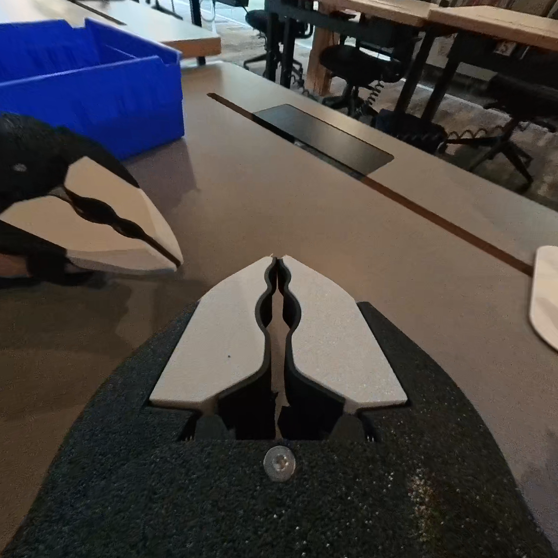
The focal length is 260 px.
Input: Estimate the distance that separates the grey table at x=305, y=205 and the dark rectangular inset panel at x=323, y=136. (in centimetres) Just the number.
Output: 20.3
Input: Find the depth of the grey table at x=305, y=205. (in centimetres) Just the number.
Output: 33.9
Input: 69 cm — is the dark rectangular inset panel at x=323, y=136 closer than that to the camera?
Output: yes
